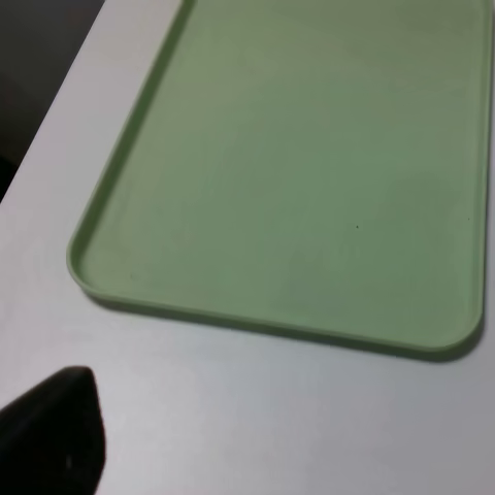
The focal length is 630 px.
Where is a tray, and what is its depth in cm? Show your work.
Location: (310, 174)
Edge pixels: (107, 166), (488, 180)
Size in the image = √((488 - 107)² + (180 - 166)²) = 381 px
Real size ≈ 27.2 cm
Depth = focal length × real size / size in the image = 630 × 27.2 / 381 = 45.0 cm
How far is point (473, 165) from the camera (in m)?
0.467
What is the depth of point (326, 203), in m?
0.441
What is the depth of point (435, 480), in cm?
34.4
